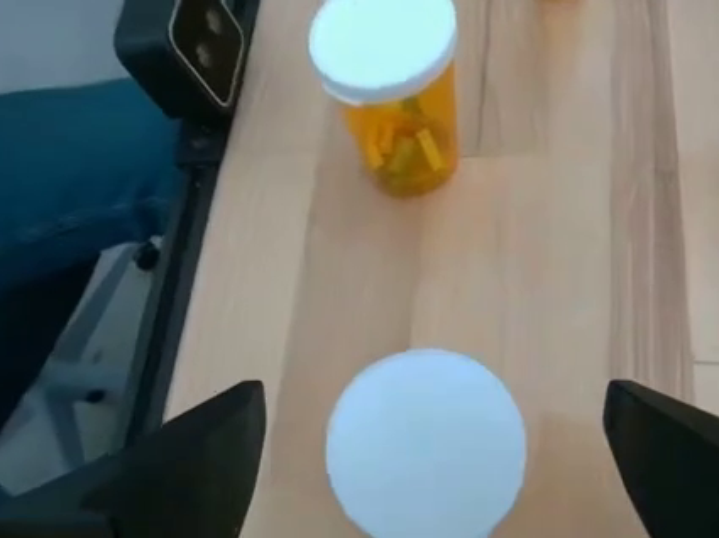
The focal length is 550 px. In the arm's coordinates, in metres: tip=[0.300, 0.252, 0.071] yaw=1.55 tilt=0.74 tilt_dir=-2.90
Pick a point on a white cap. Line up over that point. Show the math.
White cap: at (384, 41)
Where the gripper would land: (444, 412)
Gap right in the image ~ -0.013 m
Gap up in the image ~ 0.110 m
Image right, in the arm's axes = (cos(yaw), sin(yaw)) = (cos(1.55), sin(1.55)) = (0.021, 1.000)
Image up, in the arm's axes = (-sin(yaw), cos(yaw)) = (-1.000, 0.021)
Move = gap right * image right + gap up * image up = -0.013 * (0.021, 1.000) + 0.110 * (-1.000, 0.021) = (-0.110, -0.011) m
New position = tip + move = (0.300, 0.252) + (-0.110, -0.011) = (0.190, 0.241) m
Length of the move = sqrt((-0.110)**2 + (-0.011)**2) = 0.111 m
Lined up before the move (within 0.02 m)? 0.111 >= 0.02, so no
